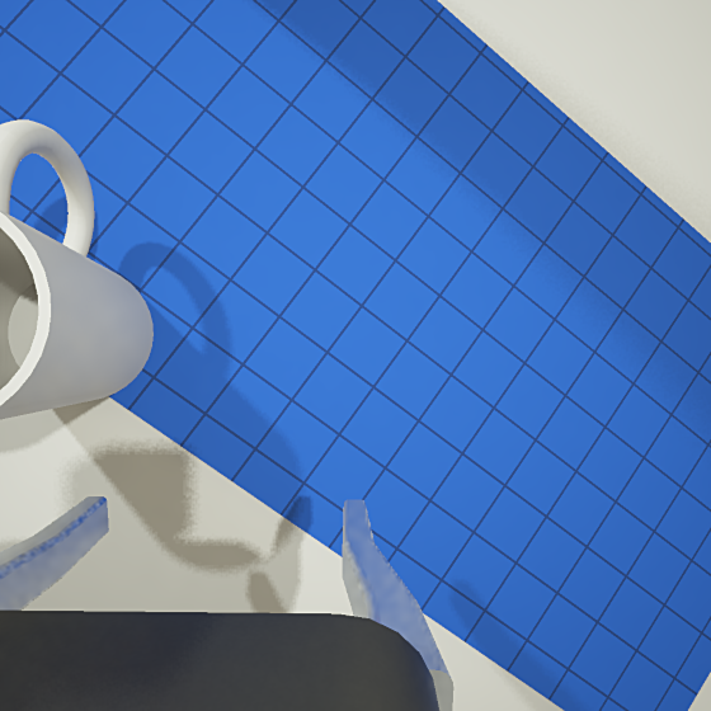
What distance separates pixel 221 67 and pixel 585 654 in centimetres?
36.9

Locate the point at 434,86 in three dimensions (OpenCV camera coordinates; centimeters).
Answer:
(4.3, -14.5, 26.2)

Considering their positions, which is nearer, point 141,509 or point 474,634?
point 141,509

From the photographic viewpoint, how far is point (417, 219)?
259mm

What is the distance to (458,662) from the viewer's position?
263 mm

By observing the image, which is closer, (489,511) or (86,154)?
(86,154)

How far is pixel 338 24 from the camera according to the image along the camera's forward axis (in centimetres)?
25.4

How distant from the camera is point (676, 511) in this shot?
282 mm

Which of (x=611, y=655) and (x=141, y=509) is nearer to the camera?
(x=141, y=509)

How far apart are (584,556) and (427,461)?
0.107 m

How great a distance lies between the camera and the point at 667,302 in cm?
28.2

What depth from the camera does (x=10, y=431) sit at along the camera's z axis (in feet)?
0.752

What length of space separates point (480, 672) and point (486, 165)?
0.276 meters

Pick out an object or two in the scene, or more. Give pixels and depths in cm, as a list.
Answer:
- mug (74, 295): 14.6 cm

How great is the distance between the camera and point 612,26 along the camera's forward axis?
0.282 meters

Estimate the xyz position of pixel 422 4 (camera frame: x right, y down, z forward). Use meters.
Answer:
(0.036, -0.189, 0.261)

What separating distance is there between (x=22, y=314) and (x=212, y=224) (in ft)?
0.317

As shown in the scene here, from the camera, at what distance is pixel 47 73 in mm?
231
